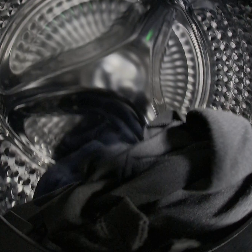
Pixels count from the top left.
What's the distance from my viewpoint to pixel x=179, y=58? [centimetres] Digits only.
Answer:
18.1
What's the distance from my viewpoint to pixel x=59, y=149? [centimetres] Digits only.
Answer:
19.0
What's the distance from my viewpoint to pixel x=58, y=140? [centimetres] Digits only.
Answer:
18.2
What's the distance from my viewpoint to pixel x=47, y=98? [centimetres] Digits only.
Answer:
13.2
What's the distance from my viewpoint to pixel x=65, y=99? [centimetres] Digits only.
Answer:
13.9
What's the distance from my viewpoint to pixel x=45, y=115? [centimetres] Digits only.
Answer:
14.7
